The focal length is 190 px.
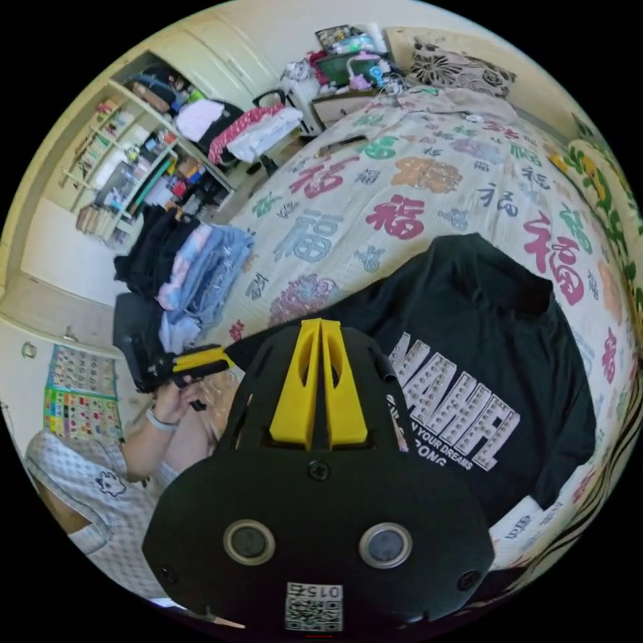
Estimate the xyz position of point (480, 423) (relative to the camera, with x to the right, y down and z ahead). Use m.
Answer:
(0.253, 0.154, 0.214)

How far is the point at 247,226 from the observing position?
0.559 m

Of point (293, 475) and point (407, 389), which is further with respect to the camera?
point (407, 389)

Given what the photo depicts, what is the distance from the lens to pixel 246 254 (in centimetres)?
49.2

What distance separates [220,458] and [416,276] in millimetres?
319

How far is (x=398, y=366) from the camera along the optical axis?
0.290 m

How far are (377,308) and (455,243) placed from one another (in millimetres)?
179

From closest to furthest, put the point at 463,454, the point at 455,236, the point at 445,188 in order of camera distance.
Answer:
the point at 463,454
the point at 455,236
the point at 445,188

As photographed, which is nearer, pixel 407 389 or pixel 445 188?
pixel 407 389

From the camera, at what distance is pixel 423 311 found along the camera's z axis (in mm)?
289

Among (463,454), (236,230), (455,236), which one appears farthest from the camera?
(236,230)

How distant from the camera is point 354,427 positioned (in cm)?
6.2

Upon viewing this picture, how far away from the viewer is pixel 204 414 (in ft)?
1.435

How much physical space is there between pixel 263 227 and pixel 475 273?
1.838ft

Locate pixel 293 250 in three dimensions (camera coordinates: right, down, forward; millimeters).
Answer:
(-73, -191, 439)

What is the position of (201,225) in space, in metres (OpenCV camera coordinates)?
(-0.302, -0.253, 0.371)

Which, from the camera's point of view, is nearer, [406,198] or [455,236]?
[455,236]

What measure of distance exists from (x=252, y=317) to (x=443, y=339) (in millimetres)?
404

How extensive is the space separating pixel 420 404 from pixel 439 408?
32 mm

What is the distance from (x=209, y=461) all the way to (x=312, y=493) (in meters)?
0.033

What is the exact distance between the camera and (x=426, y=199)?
0.339 m

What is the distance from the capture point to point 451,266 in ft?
0.845

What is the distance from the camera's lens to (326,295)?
37.4 cm
